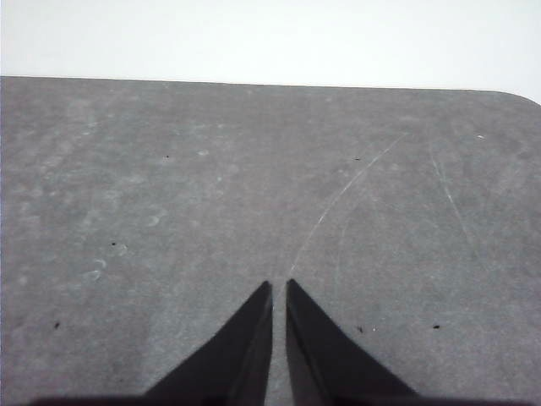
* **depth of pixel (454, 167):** 45.5 cm
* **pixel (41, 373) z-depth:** 21.7 cm
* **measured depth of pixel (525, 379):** 23.0 cm
